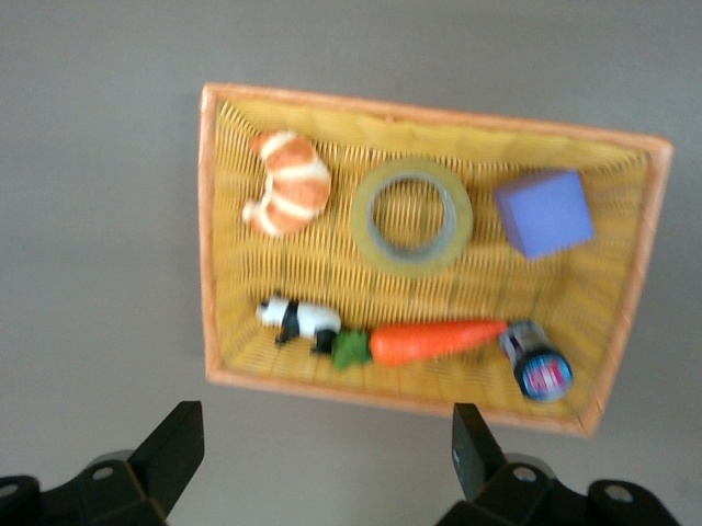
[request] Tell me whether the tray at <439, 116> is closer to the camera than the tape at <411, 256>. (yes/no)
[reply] Yes
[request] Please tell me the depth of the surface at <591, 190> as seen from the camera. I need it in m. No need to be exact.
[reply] 0.40 meters
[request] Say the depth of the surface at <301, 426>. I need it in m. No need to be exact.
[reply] 0.52 meters
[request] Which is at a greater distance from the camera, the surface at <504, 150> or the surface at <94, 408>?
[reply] The surface at <94, 408>
